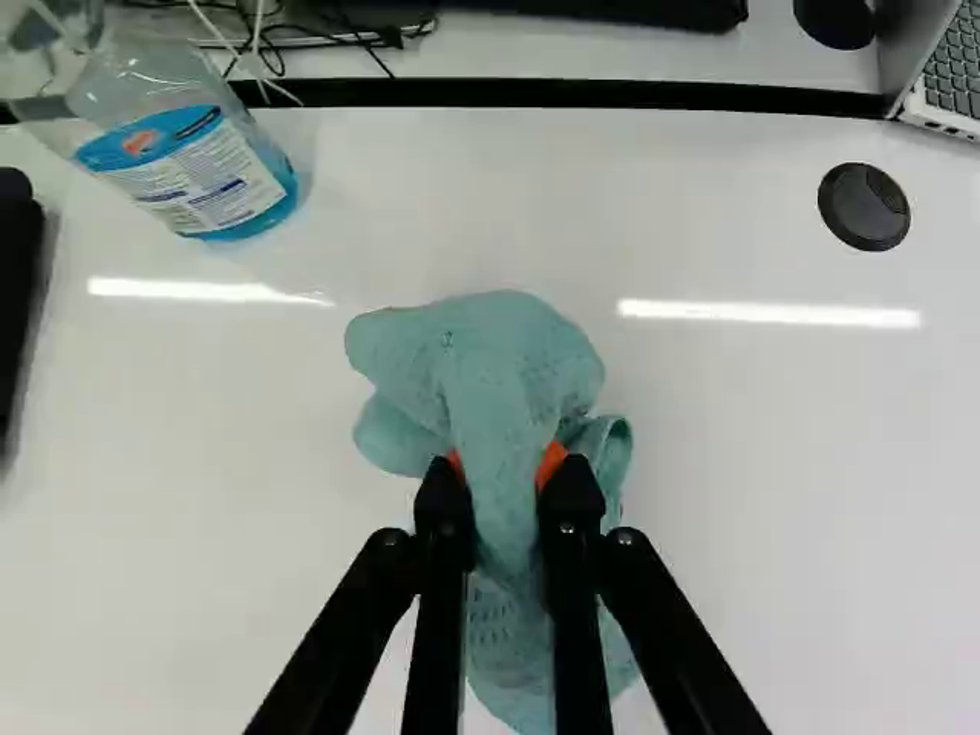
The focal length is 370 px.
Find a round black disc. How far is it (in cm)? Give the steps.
Location: (864, 207)
Opposite edges: (829, 172), (899, 242)
Size in pixels = √((899 − 829)² + (242 − 172)²) = 99 px
True size ≈ 9.0 cm
Distance = focal length × true size / size in pixels = 370 × 9.0 / 99 = 33.6 cm
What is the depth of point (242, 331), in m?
0.311
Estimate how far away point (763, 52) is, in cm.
34.4
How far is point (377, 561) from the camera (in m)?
0.115
